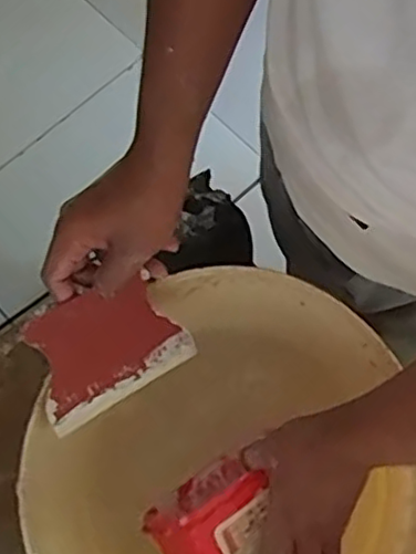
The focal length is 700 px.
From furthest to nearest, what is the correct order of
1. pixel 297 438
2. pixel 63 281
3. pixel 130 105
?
pixel 130 105 → pixel 297 438 → pixel 63 281

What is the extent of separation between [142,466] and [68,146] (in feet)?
3.248

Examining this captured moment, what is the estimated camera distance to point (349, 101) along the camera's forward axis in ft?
1.120

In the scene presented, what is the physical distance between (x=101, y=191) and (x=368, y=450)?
0.258 meters

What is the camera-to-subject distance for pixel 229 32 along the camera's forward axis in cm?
44.1

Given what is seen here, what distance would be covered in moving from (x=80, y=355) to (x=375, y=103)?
31.5 centimetres

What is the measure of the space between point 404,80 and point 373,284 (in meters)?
0.274

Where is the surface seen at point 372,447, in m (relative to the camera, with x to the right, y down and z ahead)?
(0.114, 0.116, 0.497)

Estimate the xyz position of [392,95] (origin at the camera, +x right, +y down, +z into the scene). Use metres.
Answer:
(0.088, -0.086, 0.323)

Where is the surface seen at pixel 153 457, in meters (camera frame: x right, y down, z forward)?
(-0.053, 0.175, 0.728)

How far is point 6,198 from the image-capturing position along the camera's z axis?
1.532 metres

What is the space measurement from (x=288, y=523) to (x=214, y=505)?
0.203 ft

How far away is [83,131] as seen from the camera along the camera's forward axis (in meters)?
1.564

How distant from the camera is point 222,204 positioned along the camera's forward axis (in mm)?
742

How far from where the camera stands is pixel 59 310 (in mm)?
524

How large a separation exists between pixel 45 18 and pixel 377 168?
60.99 inches

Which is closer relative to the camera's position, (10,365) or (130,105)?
(10,365)

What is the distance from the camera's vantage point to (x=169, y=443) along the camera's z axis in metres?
0.731

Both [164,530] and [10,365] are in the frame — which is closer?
[164,530]

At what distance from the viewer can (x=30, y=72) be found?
168.7 cm

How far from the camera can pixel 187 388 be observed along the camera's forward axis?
0.747 metres

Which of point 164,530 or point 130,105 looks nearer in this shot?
point 164,530

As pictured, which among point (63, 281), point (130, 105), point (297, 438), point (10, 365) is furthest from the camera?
point (130, 105)
